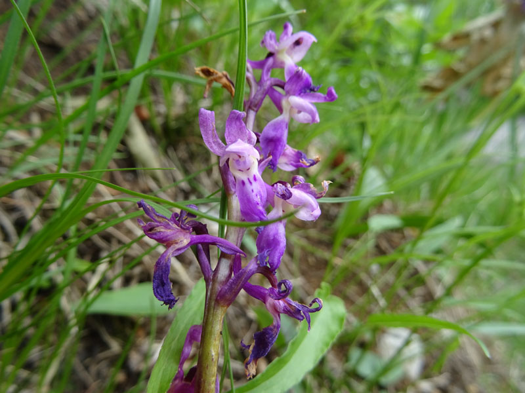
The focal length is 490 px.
- closer one? the spot at pixel (117, 301) / the purple orchid flower at (271, 303)
- the purple orchid flower at (271, 303)
- Which is closer to where the photo was taken from, the individual orchid floret at (238, 161) or the green leaf at (419, 323)?
- the individual orchid floret
- I'd like the distance from the camera to the wilted flower at (178, 245). Measure in metres.
- 0.087 m
- Quick one: depth of the flower petal at (164, 279), in metres?
- 0.087 m
- Could you estimate how far the spot at pixel (118, 321) is from the camera, in metres?
- 0.182 m
- Is the spot at pixel (12, 276) nearer than 0.16 m to the camera or not?
- yes
